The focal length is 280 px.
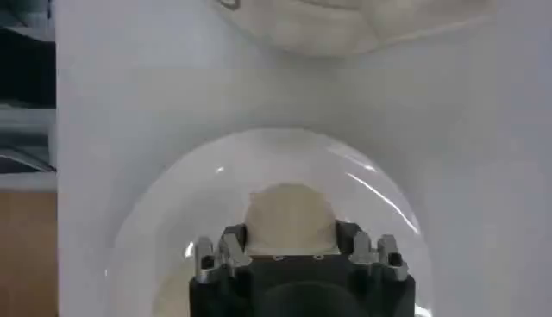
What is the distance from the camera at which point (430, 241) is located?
285 mm

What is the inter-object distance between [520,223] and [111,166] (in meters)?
0.421

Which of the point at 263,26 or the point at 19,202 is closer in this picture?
the point at 263,26

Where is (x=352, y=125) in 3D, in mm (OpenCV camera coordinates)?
(75, -38, 285)

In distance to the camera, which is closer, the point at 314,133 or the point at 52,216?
the point at 314,133

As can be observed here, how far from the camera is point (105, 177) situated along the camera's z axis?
0.264 m

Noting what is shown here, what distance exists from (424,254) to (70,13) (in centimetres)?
41.9

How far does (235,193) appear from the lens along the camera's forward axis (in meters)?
0.265

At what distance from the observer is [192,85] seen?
0.274 metres

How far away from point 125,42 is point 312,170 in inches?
8.65

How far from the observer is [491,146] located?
11.70 inches

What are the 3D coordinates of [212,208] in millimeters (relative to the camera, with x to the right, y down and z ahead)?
(-61, 44, 264)

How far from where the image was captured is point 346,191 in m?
0.273

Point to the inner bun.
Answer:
(289, 218)

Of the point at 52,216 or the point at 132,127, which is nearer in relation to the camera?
the point at 132,127

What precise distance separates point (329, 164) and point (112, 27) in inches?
9.81

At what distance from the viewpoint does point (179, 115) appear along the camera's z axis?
0.272 m

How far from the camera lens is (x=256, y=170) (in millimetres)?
264
